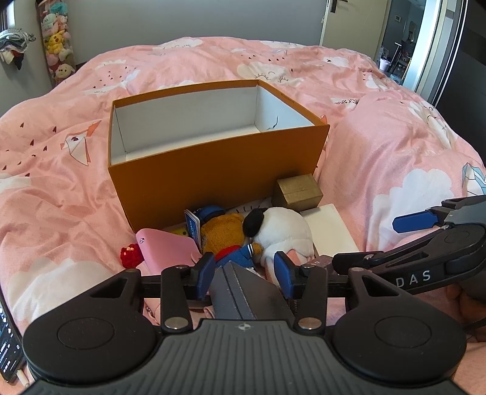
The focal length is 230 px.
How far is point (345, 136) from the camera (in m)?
0.387
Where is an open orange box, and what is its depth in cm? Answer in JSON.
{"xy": [213, 182], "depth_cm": 28.5}
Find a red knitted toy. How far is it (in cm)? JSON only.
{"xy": [130, 255], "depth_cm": 24.5}
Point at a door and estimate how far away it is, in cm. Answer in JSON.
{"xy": [349, 21], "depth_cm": 154.3}
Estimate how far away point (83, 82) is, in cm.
63.8
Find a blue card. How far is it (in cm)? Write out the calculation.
Location: (193, 226)
Edge pixels: (190, 211), (198, 249)
Size in the image = √((198 - 190)² + (249 - 211)²) = 39 px
Real size ≈ 5.0 cm
Distance = focal length × real size / size in the image = 230 × 5.0 / 39 = 29.5 cm
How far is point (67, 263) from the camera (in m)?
0.177
